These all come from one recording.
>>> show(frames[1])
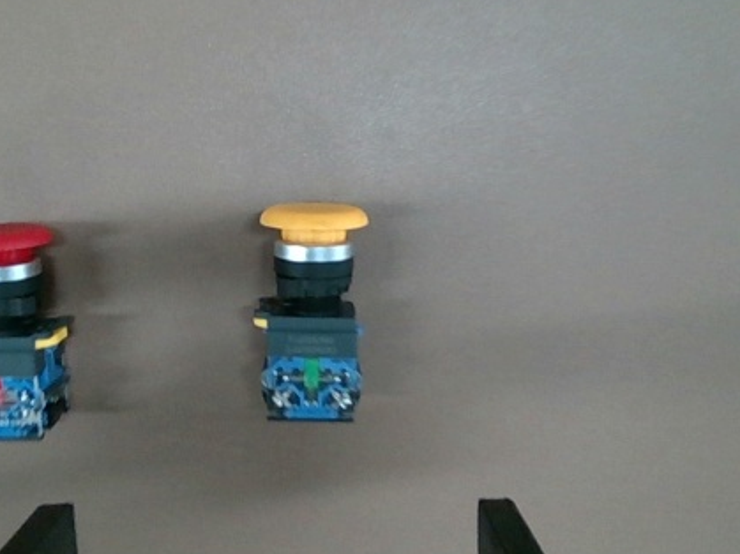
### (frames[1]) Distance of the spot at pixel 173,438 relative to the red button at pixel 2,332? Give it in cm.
8.0

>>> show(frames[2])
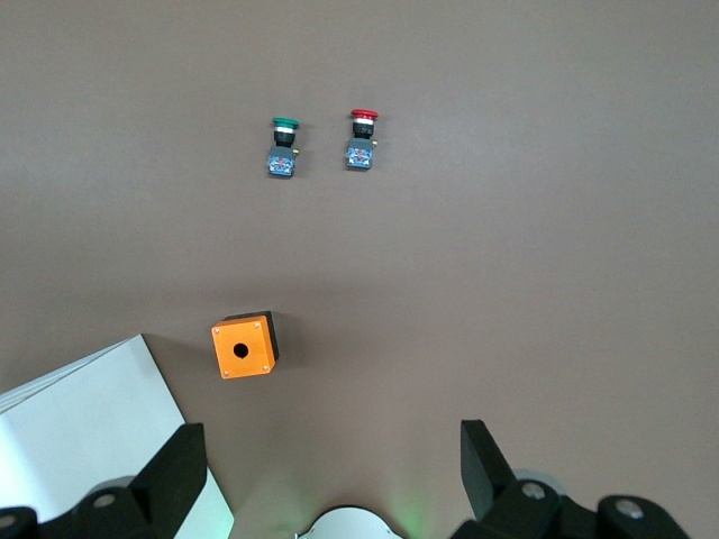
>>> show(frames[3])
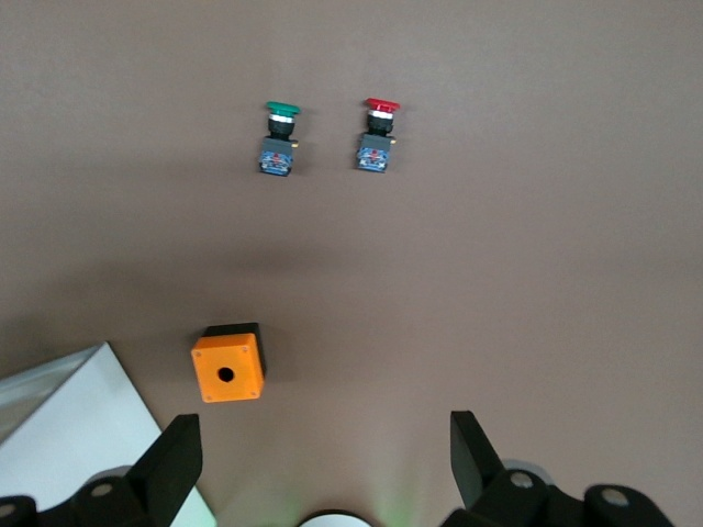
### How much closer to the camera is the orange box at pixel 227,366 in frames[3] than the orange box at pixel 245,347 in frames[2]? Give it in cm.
9.8

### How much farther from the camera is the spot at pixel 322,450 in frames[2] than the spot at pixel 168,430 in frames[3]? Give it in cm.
56.6

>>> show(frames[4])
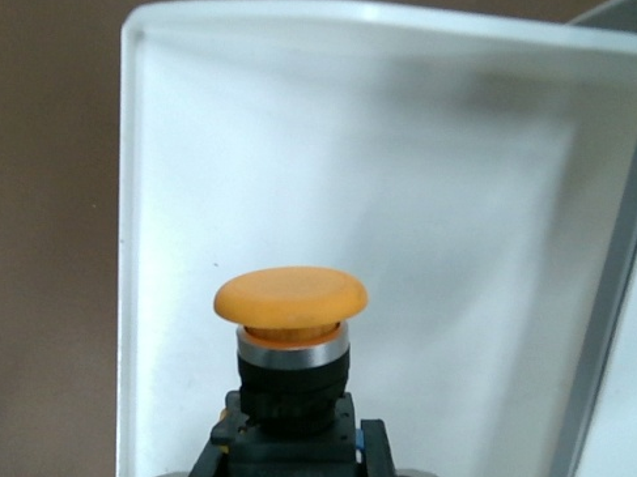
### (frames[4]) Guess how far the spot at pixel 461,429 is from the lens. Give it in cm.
23.8

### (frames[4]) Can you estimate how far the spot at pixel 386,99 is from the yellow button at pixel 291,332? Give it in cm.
11.5

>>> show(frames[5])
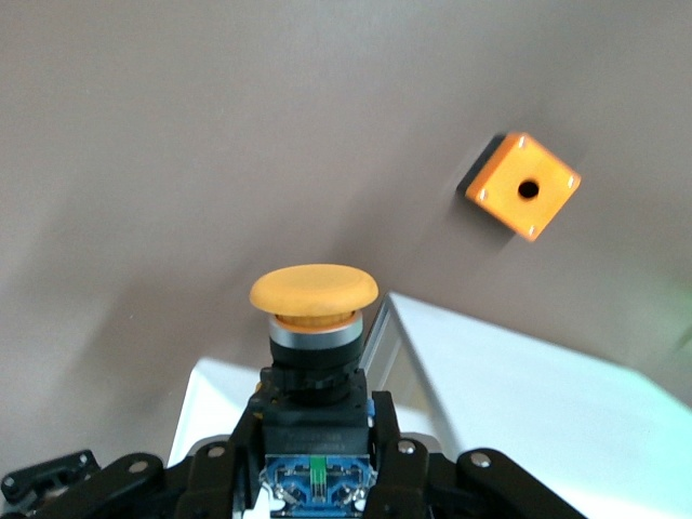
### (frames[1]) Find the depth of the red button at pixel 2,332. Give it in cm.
24.4

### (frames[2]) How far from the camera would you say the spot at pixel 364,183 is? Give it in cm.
63.5

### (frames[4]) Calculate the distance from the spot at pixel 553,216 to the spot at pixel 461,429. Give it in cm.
11.0

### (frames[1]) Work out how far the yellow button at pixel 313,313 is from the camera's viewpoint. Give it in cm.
25.4

